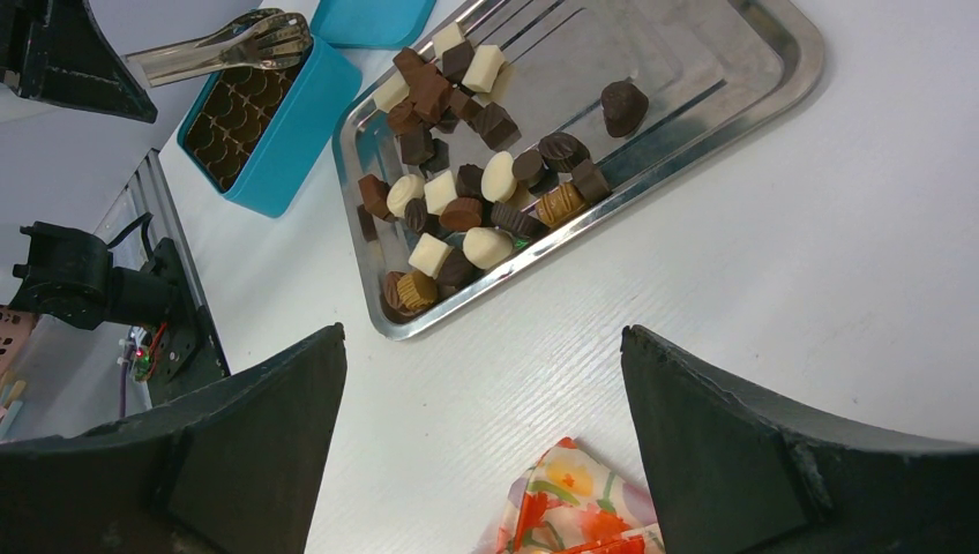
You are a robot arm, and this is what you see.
Should someone behind the camera, looking the same way, grab the tray located at (722, 57) with their left or right hand if they want to reach across their body?
left
If this photo were cut into a left photo and a right photo, which one, right or left, would the tray located at (722, 57) mostly fit into?
right
